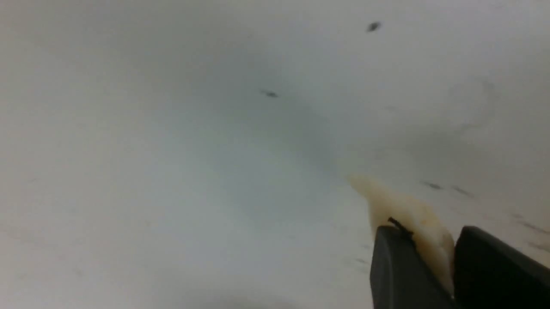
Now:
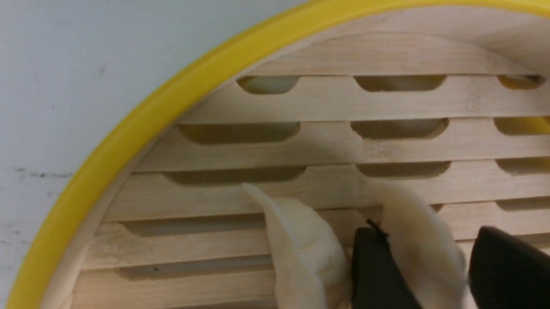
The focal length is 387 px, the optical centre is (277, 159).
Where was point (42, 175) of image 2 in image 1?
[538, 231]
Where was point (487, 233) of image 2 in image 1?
on the gripper
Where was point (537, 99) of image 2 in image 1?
out of view
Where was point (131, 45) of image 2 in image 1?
out of view
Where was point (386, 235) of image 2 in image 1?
on the gripper
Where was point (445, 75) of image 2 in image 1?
out of view
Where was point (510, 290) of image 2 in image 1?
on the gripper
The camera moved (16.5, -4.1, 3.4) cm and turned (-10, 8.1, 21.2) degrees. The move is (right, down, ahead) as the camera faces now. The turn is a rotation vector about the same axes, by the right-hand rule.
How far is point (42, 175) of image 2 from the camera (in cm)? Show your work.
In image 1: (538, 231)
Lens distortion: small
With the camera's turn undone = (538, 231) rotated by (10, -8.1, -21.2) degrees = (462, 79)
Disparity in x = 462 - 42 = 420 px
Pixels from centre = 462 - 277 = 185 px
Depth = (focal length * move right - pixels from centre * move ahead) / disparity = (387 * 16.5 - 185 * 3.4) / 420 = (6385.5 - 629) / 420 = 5756.5 / 420 = 13.7 cm
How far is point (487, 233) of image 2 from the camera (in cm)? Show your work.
In image 1: it moves with the camera, so can't triangulate
Depth ≈ 11.0 cm
